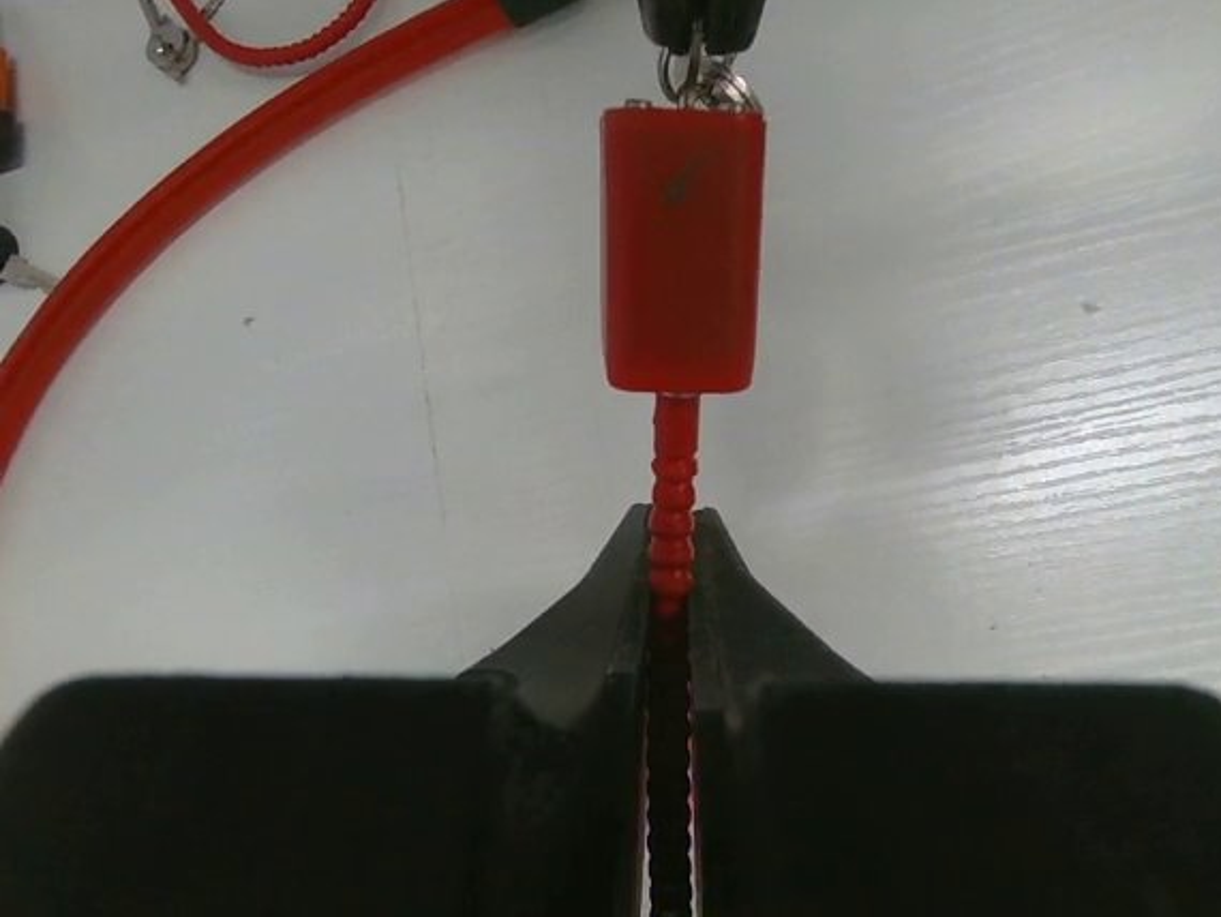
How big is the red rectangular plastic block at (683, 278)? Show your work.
Physical span ~ 3.0 cm
Endpoints: (683, 110), (683, 393)
Apparent span = 393 - 110 = 283 px
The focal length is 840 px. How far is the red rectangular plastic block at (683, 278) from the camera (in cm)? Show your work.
Distance from the camera = focal length * physical span / apparent span = 840 * 3.0 / 283 = 8.9 cm
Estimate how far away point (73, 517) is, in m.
0.25
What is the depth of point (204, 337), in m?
0.25
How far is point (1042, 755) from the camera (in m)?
0.03
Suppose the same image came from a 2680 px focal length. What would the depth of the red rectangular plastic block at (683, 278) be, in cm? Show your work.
Distance from the camera = focal length * physical span / apparent span = 2680 * 3.0 / 283 = 28.4 cm
